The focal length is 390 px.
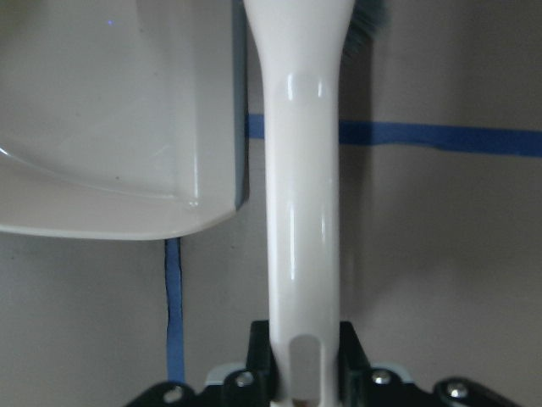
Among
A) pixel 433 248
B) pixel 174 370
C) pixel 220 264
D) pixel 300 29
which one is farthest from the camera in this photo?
pixel 174 370

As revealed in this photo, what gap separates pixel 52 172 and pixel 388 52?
165 mm

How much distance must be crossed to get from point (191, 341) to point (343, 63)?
0.16 meters

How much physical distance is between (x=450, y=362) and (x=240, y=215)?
119mm

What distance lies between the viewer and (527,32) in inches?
5.50

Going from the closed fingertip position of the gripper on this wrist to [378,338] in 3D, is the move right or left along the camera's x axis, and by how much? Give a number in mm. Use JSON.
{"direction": "right", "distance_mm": 38}

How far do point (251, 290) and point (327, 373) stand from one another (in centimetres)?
7.0

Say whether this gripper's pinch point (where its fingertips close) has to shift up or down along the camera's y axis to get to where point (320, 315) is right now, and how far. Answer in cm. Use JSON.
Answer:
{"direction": "up", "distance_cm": 2.2}

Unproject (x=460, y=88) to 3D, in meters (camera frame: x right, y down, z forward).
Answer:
(0.071, -0.043, 0.150)

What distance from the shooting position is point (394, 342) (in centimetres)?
18.6

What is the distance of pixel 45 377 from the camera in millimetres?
245

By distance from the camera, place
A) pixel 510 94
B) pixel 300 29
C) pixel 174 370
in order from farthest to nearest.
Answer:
1. pixel 174 370
2. pixel 510 94
3. pixel 300 29

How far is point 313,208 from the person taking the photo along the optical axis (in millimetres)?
128

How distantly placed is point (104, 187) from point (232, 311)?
0.290 feet

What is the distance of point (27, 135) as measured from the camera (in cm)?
19.3

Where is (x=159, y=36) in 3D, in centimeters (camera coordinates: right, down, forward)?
(-5.0, -7.1, 16.9)

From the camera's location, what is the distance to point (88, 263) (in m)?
0.21

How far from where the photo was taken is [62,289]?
0.22 m

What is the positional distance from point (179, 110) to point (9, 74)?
91mm

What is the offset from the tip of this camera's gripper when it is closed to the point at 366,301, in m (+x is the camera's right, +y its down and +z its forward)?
(0.031, -0.013, 0.024)

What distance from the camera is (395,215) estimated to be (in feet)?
0.56

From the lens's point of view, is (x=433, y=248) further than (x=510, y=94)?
Yes

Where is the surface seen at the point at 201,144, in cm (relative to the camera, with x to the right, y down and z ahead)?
(-3.4, -2.5, 17.7)

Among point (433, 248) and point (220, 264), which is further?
point (220, 264)

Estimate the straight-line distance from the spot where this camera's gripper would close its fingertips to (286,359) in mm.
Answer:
28

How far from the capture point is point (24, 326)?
0.777ft

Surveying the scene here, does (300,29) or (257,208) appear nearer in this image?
(300,29)
